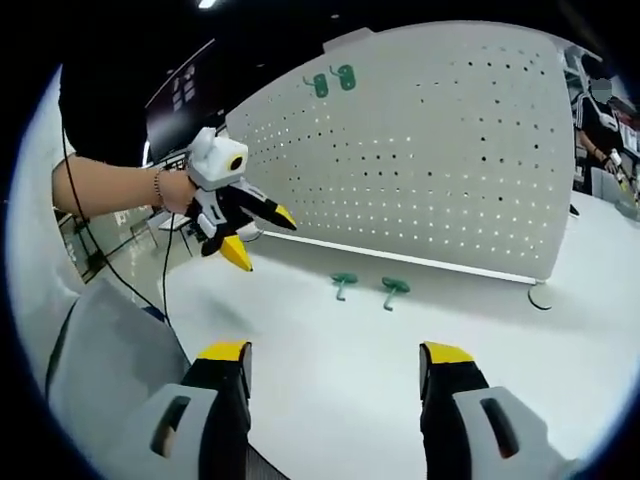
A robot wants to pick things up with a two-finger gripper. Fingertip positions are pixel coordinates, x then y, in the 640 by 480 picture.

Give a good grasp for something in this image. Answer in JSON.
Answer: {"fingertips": [[391, 275], [397, 306]]}

